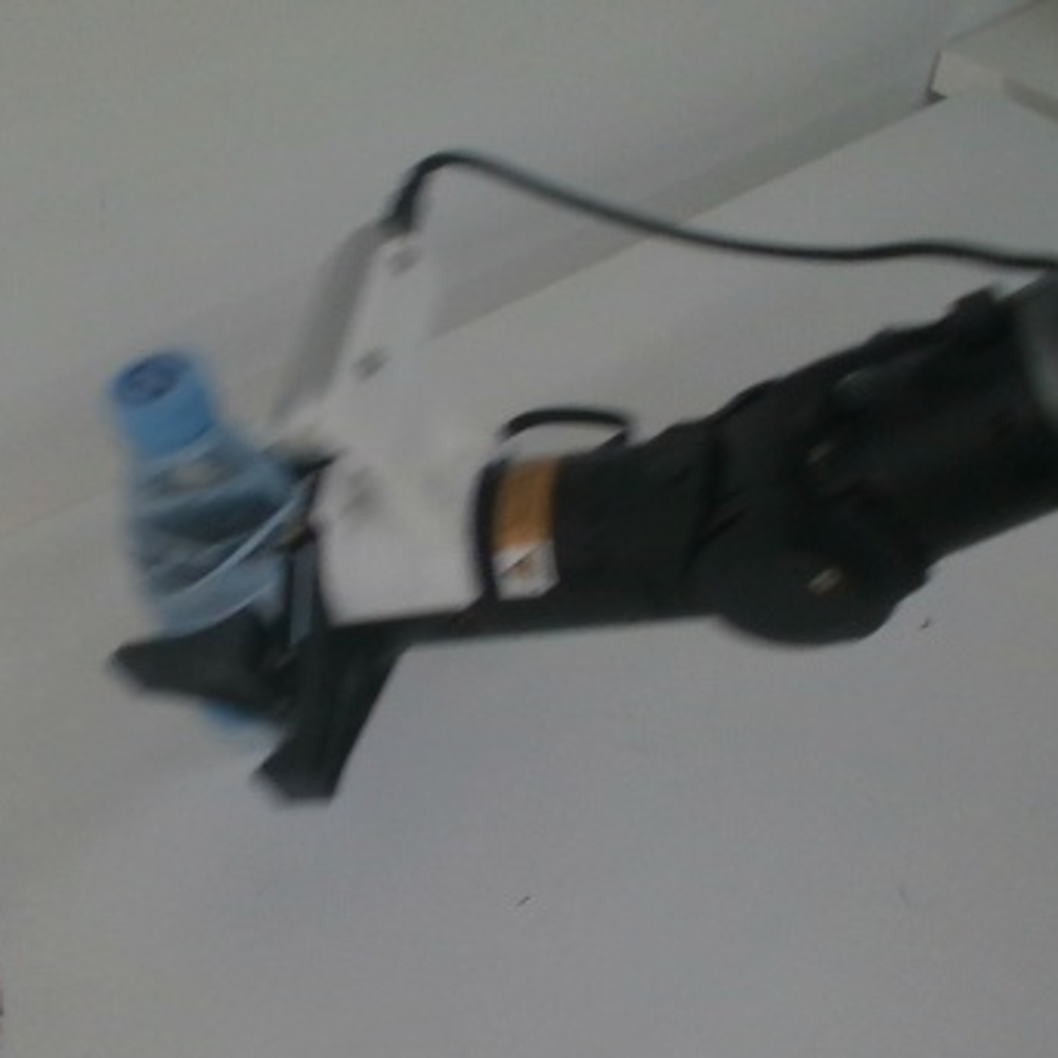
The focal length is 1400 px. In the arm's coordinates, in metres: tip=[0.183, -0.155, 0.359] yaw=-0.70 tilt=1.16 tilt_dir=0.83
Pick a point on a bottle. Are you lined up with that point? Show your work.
Bottle: at (196, 508)
Going straight down, the gripper lands: below the picture
Offset right in the picture ≈ -0.079 m
Offset up in the picture ≈ 0.271 m
Picture right, in the arm's axes = (cos(yaw), sin(yaw)) = (cos(-0.70), sin(-0.70)) = (0.765, -0.644)
Picture up, in the arm's axes = (-sin(yaw), cos(yaw)) = (0.644, 0.765)
Move = offset right × picture right + offset up × picture up = -0.079 × (0.765, -0.644) + 0.271 × (0.644, 0.765) = (0.114, 0.258) m
Goal = tip + move = (0.183, -0.155) + (0.114, 0.258) = (0.297, 0.103) m
Distance to move = √(0.114² + 0.258²) = 0.282 m
Lined up (within 0.02 m)? 0.282 ≥ 0.02, so no
